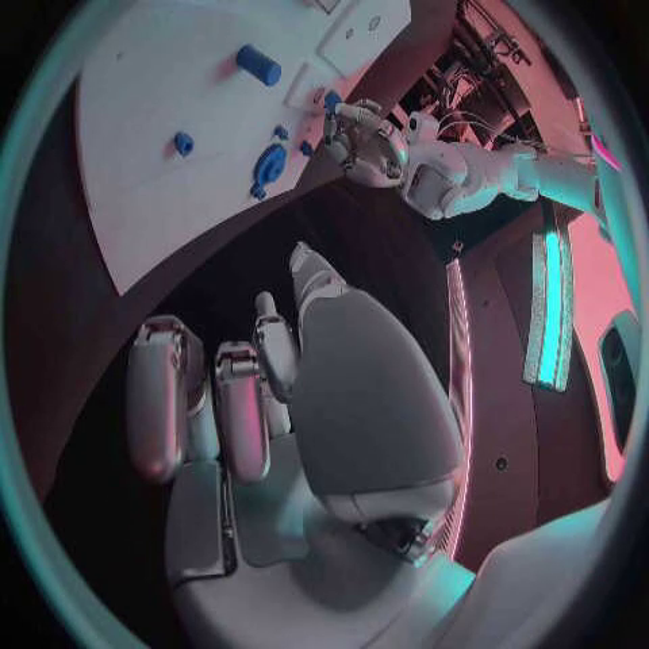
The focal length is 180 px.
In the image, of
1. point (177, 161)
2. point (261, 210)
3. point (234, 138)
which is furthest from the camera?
point (261, 210)

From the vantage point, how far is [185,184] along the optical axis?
13.5 centimetres

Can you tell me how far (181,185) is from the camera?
0.131 meters

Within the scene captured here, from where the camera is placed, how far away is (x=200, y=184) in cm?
15.4

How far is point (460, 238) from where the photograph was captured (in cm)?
211.8

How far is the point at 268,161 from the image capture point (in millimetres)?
217

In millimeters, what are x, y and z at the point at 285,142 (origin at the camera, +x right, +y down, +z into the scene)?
(-53, -229, 230)

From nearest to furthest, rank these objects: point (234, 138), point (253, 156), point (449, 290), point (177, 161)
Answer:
point (177, 161) < point (234, 138) < point (253, 156) < point (449, 290)

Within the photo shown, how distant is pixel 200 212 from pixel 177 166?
0.084m

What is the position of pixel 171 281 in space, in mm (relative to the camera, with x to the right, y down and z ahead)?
(-237, -54, 231)

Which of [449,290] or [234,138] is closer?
[234,138]

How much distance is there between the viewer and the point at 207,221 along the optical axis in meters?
0.214

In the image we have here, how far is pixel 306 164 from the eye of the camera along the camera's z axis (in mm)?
347

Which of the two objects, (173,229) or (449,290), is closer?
(173,229)

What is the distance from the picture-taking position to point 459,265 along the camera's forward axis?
213.9cm

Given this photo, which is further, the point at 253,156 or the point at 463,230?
the point at 463,230

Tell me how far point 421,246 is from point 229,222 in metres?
2.168

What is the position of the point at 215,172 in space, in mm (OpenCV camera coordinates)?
(-119, -139, 161)

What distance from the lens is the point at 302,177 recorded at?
0.396 metres

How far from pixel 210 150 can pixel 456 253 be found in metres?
3.116

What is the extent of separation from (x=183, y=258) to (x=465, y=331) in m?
2.122

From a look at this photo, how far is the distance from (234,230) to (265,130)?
180mm

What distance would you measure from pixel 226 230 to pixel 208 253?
47 mm
